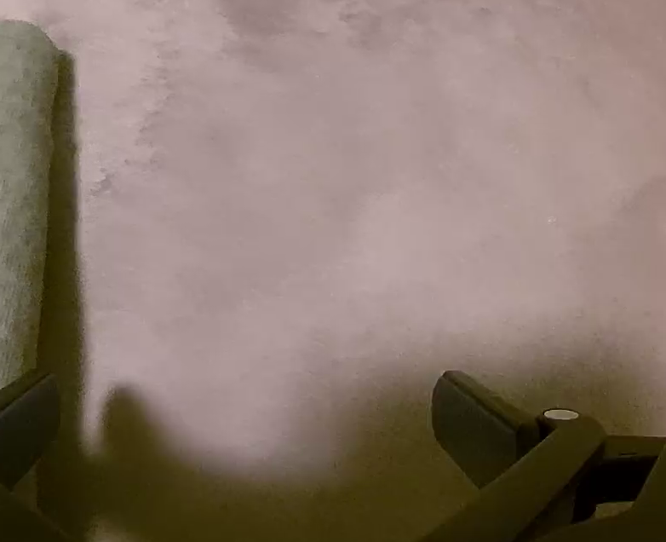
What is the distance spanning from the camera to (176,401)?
0.604 ft

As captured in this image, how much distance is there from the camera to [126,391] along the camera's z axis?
0.19 m

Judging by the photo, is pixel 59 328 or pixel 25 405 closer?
pixel 25 405

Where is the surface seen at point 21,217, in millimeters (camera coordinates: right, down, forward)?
(-103, -17, 193)

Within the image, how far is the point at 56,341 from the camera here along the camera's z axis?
195mm

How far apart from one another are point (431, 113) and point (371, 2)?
0.07m

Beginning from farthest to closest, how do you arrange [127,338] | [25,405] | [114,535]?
[127,338], [114,535], [25,405]

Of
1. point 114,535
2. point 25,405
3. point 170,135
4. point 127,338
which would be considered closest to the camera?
point 25,405

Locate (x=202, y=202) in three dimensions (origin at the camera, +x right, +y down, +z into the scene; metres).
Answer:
(-0.046, -0.024, 0.220)

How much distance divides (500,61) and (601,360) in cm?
13.0

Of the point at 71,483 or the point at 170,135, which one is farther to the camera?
the point at 170,135

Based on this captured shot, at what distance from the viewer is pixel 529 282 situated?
0.20 m

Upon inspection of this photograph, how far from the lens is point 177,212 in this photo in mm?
219

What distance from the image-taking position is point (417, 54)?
0.813ft

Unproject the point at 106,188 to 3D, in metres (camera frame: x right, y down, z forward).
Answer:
(-0.085, -0.030, 0.226)

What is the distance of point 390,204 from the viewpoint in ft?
0.70

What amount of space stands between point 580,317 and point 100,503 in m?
0.15

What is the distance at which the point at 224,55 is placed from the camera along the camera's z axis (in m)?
0.25

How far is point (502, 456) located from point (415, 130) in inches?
5.84

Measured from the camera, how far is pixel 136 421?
0.18 metres

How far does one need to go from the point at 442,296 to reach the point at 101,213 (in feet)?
0.41

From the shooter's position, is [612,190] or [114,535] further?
[612,190]

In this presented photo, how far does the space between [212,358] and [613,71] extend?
0.20 metres
